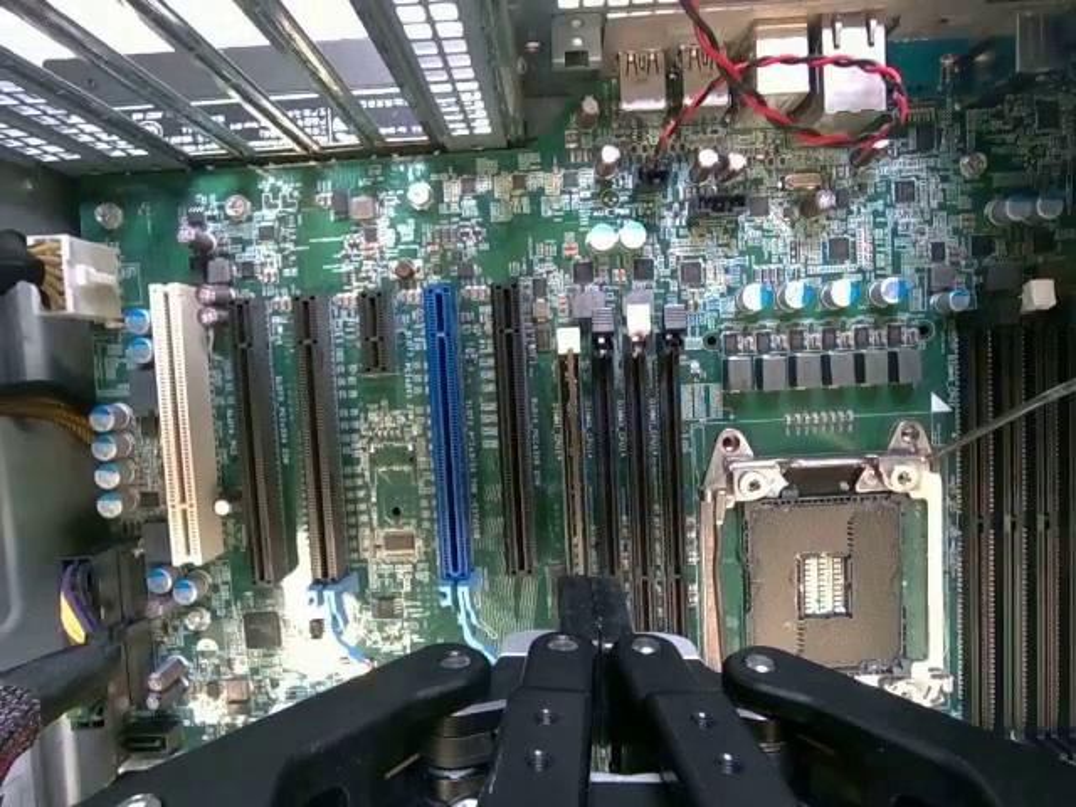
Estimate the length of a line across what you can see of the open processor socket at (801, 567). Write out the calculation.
Actual size: about 7.3 cm
Edges: (717, 571), (944, 562)
Size in the image = sqrt((944 - 717)^2 + (571 - 562)^2) = 227 px
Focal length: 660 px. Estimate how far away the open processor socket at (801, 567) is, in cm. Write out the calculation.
Depth = focal length * actual size / size in the image = 660 * 7.3 / 227 = 21.2 cm
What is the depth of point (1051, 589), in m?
0.210
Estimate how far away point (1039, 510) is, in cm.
20.9
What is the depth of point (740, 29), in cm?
17.7
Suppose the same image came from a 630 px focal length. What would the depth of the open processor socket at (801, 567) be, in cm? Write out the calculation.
Depth = focal length * actual size / size in the image = 630 * 7.3 / 227 = 20.3 cm
